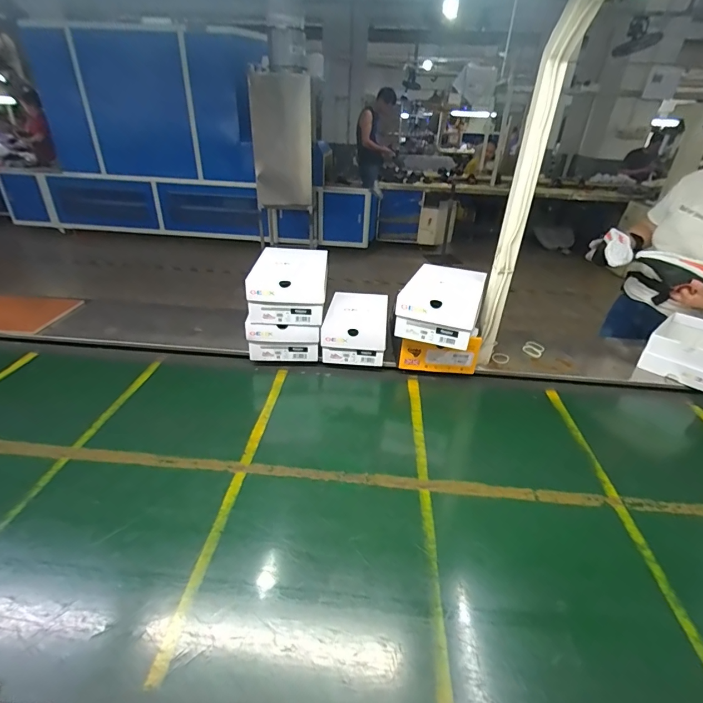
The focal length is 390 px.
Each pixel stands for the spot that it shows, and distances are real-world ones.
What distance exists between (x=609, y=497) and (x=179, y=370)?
3.254 feet

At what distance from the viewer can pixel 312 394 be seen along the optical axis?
3.554 feet

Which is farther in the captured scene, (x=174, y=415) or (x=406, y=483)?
(x=174, y=415)

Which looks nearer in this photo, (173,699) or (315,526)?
(173,699)

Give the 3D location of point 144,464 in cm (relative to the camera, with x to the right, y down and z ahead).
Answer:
(-39.5, 21.6, 74.7)

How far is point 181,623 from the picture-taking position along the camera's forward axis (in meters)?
0.52

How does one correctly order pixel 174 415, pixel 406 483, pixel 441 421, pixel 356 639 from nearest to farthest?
pixel 356 639
pixel 406 483
pixel 174 415
pixel 441 421

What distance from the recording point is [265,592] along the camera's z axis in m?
0.56

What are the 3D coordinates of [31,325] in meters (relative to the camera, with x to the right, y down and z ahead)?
(-1.123, -0.091, 1.372)

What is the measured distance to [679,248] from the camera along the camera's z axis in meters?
1.23

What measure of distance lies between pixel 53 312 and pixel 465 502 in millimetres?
1462

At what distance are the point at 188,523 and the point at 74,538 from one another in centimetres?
16.9

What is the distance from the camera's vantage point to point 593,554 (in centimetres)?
62.3

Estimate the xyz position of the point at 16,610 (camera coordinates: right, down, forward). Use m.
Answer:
(-0.452, 0.350, 0.528)

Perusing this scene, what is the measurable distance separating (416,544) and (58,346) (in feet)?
3.60

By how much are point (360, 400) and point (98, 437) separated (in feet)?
2.02

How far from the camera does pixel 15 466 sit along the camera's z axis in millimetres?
748

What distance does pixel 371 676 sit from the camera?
1.565ft

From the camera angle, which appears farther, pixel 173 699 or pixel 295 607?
pixel 295 607

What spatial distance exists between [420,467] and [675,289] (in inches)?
39.23

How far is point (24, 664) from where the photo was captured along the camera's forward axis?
18.76 inches

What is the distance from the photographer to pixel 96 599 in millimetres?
544

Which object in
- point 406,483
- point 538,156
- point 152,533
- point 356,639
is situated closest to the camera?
point 356,639
